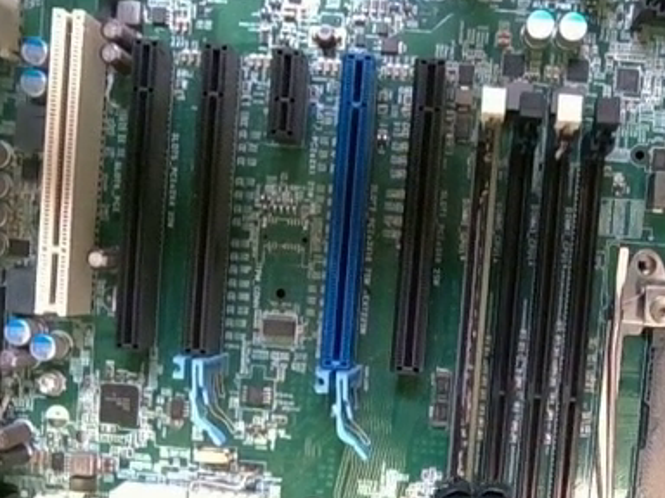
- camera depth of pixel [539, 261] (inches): 7.6
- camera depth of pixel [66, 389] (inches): 8.5
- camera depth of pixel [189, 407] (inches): 8.2
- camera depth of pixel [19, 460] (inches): 8.4
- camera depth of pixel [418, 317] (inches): 7.7
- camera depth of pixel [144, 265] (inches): 8.2
